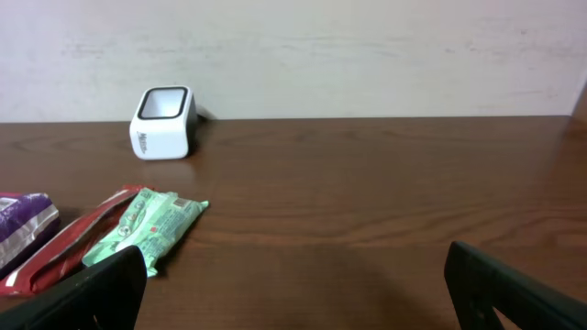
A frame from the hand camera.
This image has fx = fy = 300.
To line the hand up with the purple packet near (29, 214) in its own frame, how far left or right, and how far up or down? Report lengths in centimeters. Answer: Move 27.5 cm left and 10.5 cm down.
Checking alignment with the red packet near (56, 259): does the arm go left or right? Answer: Left, no doubt.
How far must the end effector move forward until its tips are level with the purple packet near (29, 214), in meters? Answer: 0.185 m ahead.
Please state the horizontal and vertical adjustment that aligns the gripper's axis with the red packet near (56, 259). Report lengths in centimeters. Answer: It's 21.7 cm left and 12.2 cm down.
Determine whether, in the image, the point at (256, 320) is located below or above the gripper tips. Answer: The point at (256, 320) appears below the gripper tips in the image.
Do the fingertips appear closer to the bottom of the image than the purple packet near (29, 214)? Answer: Yes.
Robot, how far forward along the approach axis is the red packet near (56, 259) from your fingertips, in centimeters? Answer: 13.7 cm forward.
